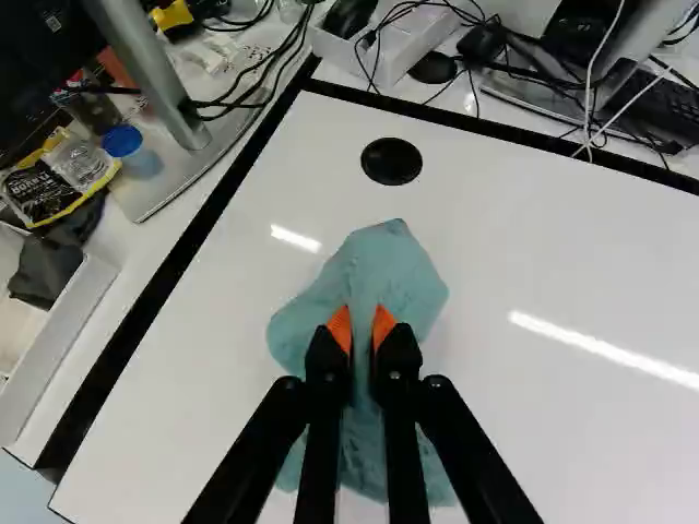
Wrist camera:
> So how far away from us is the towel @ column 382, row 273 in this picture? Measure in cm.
About 17.0 cm
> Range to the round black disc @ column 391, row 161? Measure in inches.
About 14.5 in
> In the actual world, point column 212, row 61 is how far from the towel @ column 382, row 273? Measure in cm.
About 60.2 cm
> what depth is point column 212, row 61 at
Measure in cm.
About 49.7 cm
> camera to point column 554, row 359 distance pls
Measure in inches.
About 10.6 in
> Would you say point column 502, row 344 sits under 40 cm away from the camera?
Yes
